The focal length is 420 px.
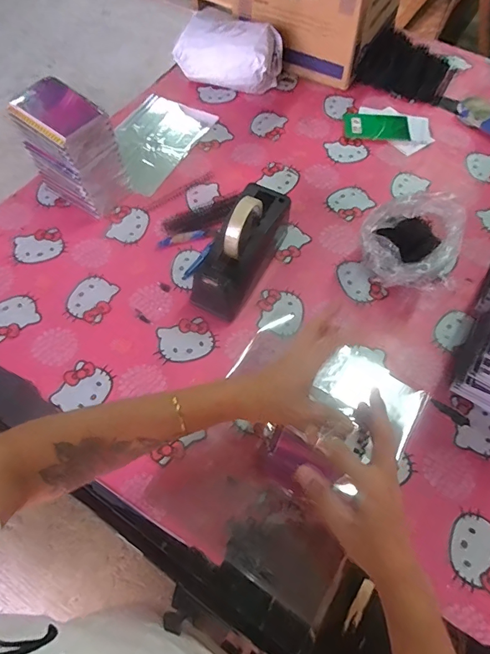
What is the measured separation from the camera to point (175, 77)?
3.198 feet

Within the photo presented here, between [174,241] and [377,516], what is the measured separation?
53.7 centimetres

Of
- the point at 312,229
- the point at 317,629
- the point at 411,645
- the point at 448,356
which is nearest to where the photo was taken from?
the point at 411,645

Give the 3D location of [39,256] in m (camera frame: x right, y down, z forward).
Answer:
(-0.351, -0.120, 0.726)

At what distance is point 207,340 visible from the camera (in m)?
0.651

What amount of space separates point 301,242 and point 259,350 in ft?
0.753

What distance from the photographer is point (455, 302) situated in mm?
688

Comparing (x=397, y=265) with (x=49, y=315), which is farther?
(x=49, y=315)

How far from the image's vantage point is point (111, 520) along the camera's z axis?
0.524m

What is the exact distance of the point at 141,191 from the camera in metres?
0.822

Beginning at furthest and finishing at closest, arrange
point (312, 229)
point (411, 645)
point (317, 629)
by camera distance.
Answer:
point (312, 229)
point (317, 629)
point (411, 645)

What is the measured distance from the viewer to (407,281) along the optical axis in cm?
61.2

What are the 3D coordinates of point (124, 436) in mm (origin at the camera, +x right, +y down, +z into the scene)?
(-112, 101, 395)

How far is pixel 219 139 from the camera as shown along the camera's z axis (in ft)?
2.891

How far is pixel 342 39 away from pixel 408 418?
0.769 meters

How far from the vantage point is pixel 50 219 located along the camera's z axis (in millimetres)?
763

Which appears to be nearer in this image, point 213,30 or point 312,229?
point 312,229

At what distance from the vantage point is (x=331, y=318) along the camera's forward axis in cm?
67.0

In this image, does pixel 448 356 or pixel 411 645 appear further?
pixel 448 356

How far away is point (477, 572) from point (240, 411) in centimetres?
35.9

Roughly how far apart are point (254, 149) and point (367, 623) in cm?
80.3

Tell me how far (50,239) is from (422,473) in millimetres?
698

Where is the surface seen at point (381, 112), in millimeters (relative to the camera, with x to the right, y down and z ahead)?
(293, -460, 914)
